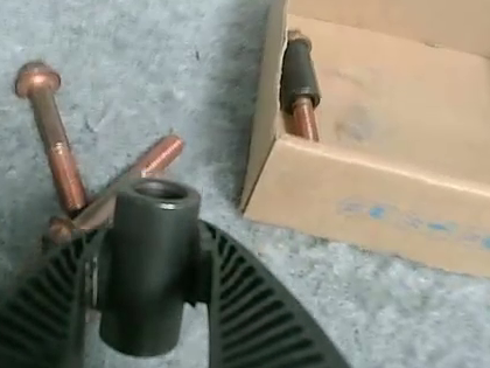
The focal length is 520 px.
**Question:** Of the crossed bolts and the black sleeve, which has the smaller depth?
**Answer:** black sleeve

